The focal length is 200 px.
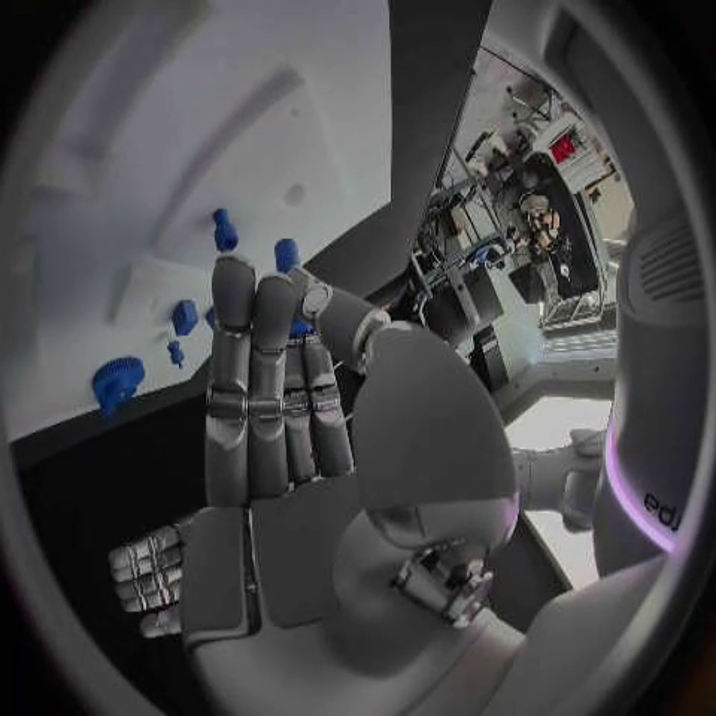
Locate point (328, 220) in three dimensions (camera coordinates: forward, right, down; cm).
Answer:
(17.6, -2.2, -10.6)

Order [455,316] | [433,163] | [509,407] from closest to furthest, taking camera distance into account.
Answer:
[433,163] < [455,316] < [509,407]

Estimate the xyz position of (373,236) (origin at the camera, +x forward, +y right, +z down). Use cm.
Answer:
(27.4, 3.2, -14.3)

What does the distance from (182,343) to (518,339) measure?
12.048 ft

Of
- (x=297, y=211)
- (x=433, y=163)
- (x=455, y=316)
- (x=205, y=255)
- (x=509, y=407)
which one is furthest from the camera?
(x=509, y=407)

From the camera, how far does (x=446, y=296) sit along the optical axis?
1147 mm

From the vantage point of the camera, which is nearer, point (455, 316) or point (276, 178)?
point (276, 178)

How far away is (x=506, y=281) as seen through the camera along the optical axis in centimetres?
242.3

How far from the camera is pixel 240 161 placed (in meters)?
0.077

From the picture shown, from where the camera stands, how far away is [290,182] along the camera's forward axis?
4.36 inches

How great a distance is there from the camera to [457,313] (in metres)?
1.126

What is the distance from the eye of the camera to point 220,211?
0.091 metres

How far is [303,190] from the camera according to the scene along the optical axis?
123 mm

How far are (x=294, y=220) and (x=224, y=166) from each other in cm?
7.7

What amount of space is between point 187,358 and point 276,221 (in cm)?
20.6

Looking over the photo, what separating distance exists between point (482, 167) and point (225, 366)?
7.466 feet

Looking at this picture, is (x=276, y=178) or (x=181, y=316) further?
(x=181, y=316)

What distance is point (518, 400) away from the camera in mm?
2329

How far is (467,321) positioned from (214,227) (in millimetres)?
1283

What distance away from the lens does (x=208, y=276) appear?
133 millimetres

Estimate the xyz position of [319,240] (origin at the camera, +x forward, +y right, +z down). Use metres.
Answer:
(0.201, -0.034, -0.101)

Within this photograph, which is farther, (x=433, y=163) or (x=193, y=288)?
(x=433, y=163)

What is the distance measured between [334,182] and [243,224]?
74mm
